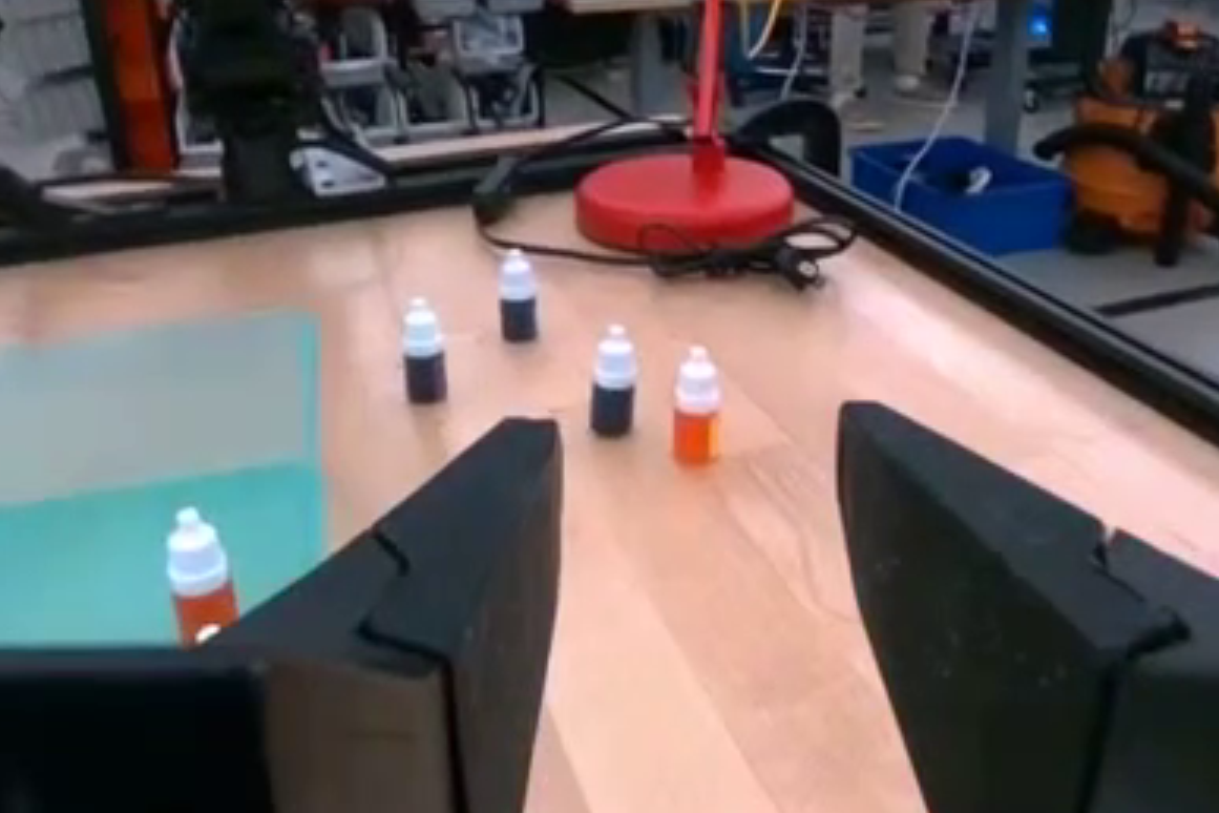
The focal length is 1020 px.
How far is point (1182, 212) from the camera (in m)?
2.660
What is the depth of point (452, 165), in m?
0.790
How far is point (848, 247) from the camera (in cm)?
60.6
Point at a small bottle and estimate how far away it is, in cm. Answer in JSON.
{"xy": [700, 398], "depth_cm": 41.3}
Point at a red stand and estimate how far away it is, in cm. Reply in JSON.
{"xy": [685, 200], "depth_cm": 65.9}
